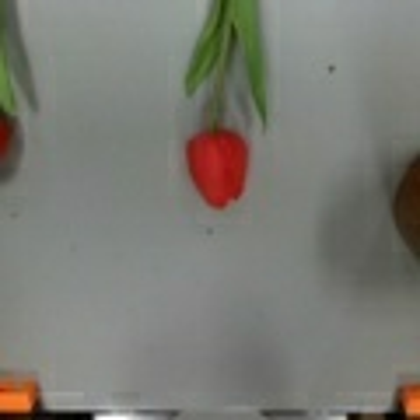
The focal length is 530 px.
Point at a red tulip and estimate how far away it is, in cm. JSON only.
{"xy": [218, 159], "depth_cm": 28.9}
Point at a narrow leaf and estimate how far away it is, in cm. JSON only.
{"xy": [246, 22], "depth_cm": 27.0}
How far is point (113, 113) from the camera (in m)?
0.311
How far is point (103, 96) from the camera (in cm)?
30.7
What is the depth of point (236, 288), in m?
0.355
